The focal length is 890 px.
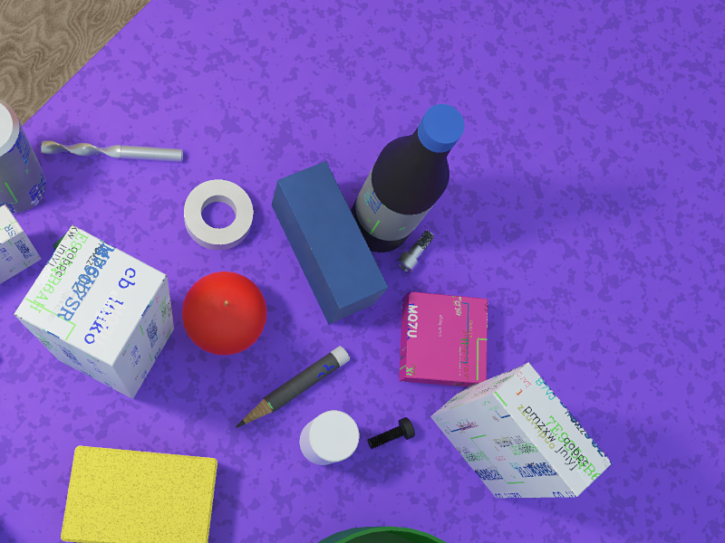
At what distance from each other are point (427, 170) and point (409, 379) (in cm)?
21.3

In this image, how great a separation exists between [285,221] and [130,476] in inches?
10.09

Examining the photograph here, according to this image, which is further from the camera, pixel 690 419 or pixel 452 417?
pixel 690 419

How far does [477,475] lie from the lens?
80.1 cm

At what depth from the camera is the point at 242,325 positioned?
28.96 inches

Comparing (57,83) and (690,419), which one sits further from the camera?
(57,83)

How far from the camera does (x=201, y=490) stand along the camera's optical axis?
2.352 ft

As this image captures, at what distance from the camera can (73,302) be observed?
0.583 meters

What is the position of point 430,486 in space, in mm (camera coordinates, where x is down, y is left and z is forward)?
(191, -60, 791)

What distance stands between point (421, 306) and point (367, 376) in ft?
0.265

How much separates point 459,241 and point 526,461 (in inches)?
10.08

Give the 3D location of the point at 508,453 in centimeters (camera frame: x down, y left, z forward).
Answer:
(14.2, -11.4, 69.1)

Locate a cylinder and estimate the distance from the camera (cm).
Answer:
[329,438], 71.4 cm

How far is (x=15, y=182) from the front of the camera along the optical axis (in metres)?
0.720

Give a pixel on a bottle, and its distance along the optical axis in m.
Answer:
[407,180], 0.684 m

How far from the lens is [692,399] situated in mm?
857

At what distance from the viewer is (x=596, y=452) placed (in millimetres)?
638

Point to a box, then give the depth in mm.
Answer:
(100, 311), 585 mm

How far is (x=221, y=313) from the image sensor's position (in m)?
0.730

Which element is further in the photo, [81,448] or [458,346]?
[458,346]
